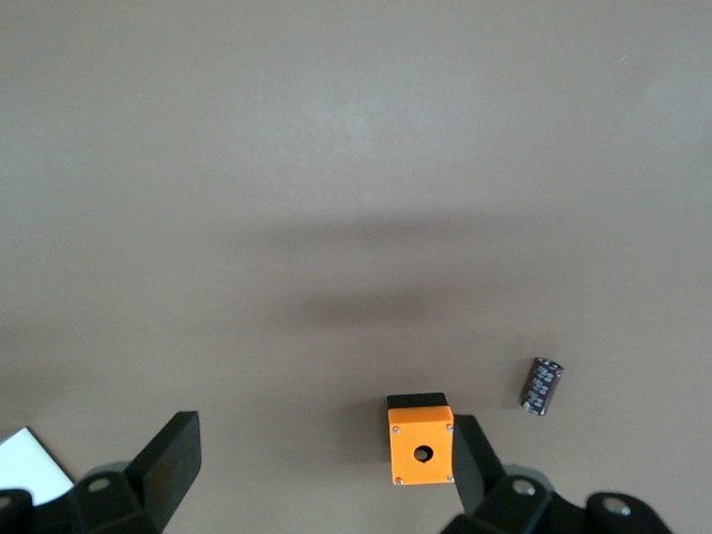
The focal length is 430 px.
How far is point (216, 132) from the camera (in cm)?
46.1
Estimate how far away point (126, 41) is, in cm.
44.2
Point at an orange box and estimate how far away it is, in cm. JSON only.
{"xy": [421, 446], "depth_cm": 49.0}
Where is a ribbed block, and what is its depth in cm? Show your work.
Pixel: (542, 386)
Endpoints: (529, 412), (550, 360)
Size in pixels = sqrt((550 - 529)**2 + (412 - 360)**2) = 56 px
Physical size ~ 6.7 cm
Distance from the camera = focal length * physical size / size in pixels = 430 * 6.7 / 56 = 51.4 cm
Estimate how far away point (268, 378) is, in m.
0.524
